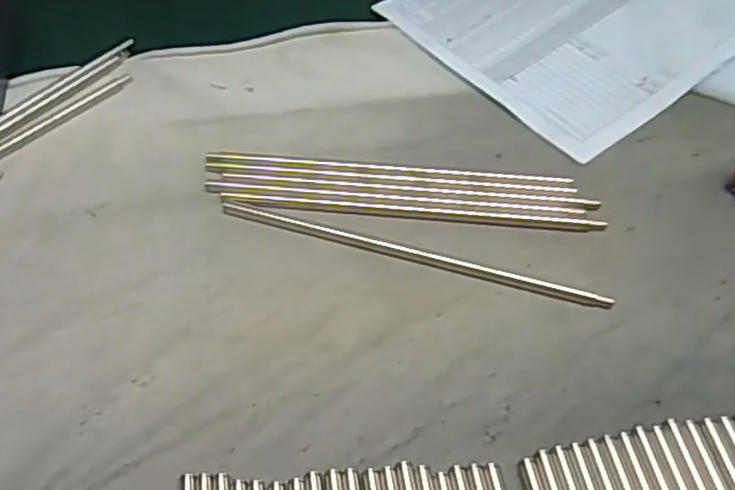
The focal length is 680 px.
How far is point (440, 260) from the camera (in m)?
0.384
